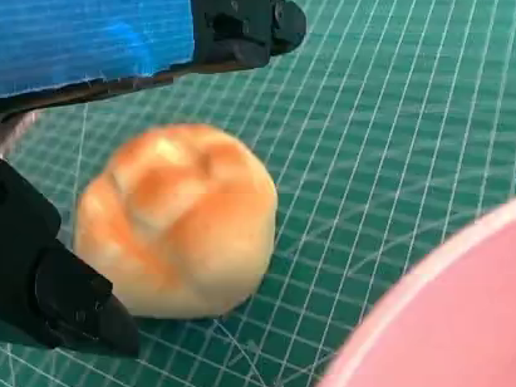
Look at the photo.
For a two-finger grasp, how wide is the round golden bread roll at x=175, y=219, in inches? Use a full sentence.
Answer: To grasp the round golden bread roll at x=175, y=219, the gripper must open about 3 in.
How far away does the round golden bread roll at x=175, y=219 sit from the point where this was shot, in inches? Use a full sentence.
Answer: Seen from the camera, the round golden bread roll at x=175, y=219 lies at a depth of 7 in.
